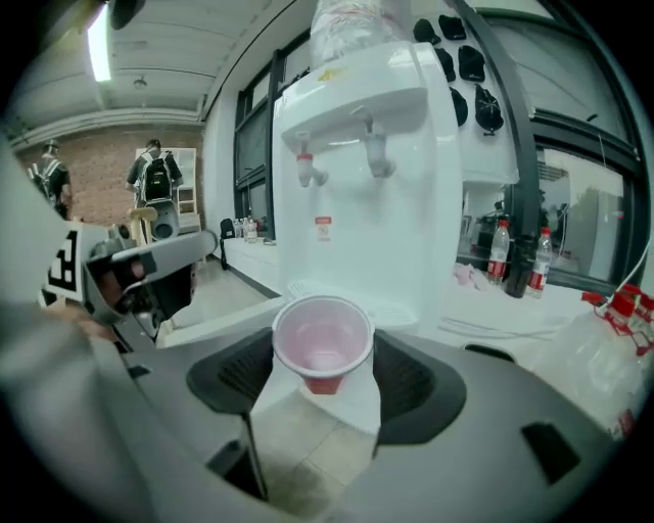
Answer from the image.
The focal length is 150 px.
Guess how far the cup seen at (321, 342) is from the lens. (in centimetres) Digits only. 10.4
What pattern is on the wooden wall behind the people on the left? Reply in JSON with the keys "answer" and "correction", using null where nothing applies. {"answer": null, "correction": "The wall behind the people is brick, not wooden."}
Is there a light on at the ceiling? Yes, a bright light is glowing on the ceiling at the upper left.
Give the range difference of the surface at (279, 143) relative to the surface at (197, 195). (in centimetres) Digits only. -196.6
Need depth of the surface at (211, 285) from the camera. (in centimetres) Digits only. 133.3
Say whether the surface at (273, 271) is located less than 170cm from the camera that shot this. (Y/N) Y
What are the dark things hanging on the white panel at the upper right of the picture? They look like black caps.
